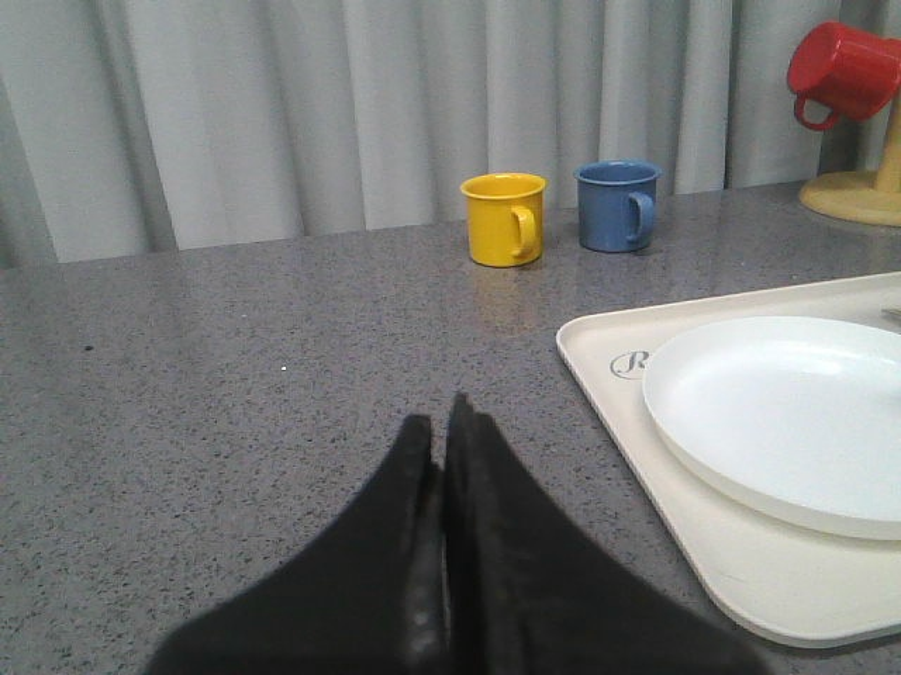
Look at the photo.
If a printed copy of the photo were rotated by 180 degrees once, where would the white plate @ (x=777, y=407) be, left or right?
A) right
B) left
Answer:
B)
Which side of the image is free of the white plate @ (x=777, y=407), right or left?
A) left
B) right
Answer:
A)
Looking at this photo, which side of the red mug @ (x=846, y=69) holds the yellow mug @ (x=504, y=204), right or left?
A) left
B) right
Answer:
A)
